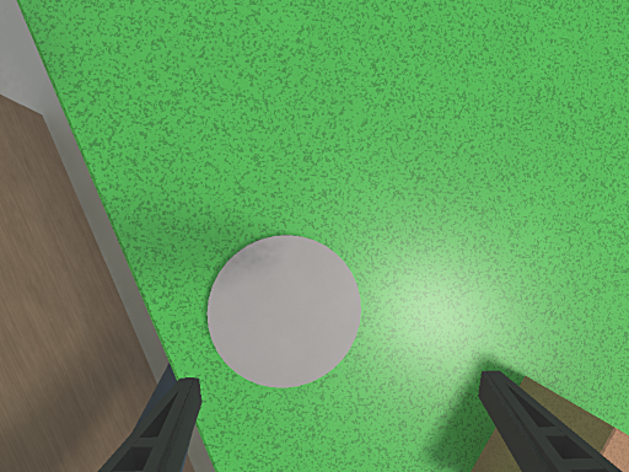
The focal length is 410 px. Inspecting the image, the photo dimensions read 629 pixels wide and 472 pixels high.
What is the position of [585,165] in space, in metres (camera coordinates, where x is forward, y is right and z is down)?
(0.264, 0.173, -0.045)

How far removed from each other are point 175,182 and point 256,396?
5.07 inches

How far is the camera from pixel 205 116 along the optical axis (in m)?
0.226

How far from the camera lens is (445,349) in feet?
0.837

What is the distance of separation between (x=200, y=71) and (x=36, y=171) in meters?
0.861

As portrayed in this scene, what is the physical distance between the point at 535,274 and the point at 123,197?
0.249 meters

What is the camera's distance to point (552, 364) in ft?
0.878

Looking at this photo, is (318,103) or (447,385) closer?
(318,103)

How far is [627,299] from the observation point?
10.79 inches

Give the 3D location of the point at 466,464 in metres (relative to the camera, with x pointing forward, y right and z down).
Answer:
(0.261, 0.096, 0.144)

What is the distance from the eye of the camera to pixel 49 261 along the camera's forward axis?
80.7cm

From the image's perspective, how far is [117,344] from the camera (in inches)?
38.01

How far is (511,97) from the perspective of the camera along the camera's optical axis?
0.254 meters

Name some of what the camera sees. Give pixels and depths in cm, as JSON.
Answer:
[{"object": "coaster", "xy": [284, 311], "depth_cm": 23.4}]

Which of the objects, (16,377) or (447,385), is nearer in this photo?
(447,385)

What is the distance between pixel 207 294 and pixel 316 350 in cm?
7.0

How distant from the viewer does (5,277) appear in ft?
2.147

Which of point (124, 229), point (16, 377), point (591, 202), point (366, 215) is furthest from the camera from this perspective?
point (16, 377)
